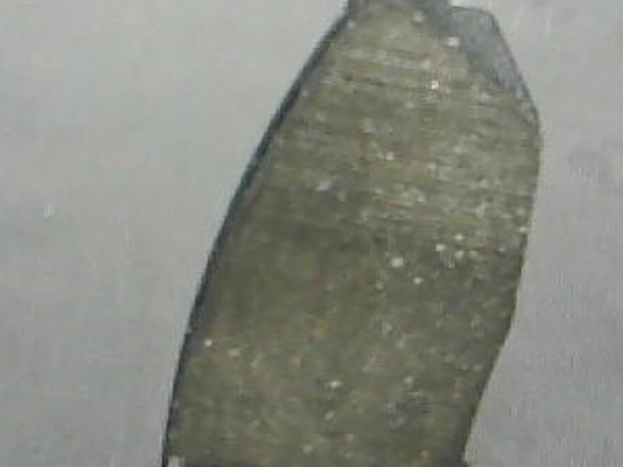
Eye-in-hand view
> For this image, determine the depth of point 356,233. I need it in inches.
~4.3 inches
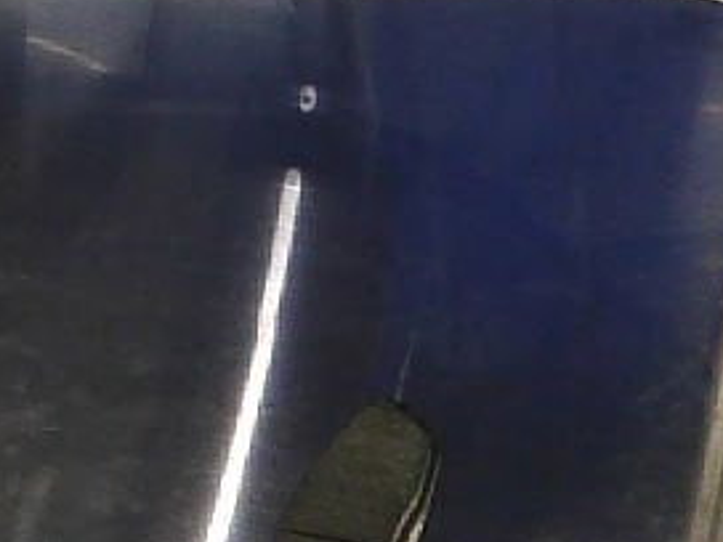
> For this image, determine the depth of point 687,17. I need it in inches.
~22.9 inches
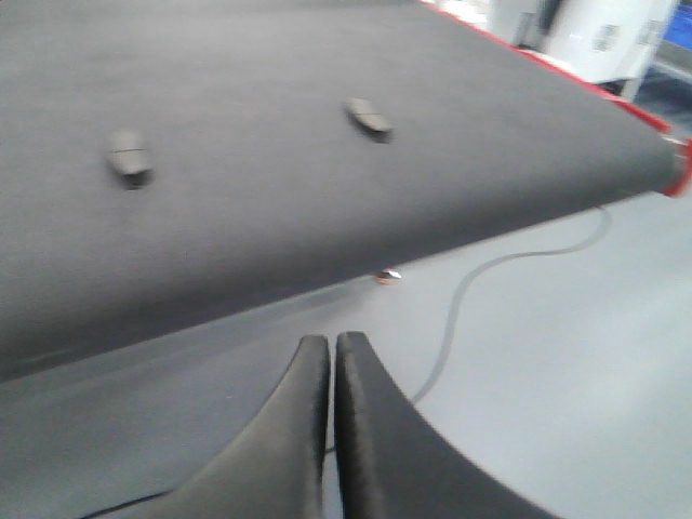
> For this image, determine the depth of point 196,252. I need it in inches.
~20.5 inches
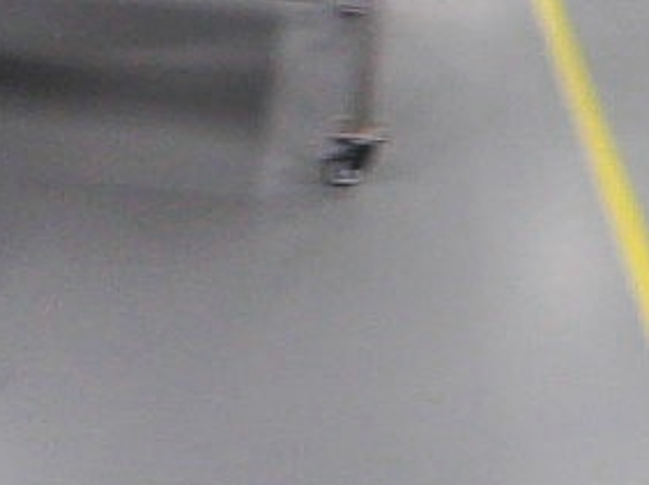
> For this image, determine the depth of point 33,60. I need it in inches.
~91.4 inches
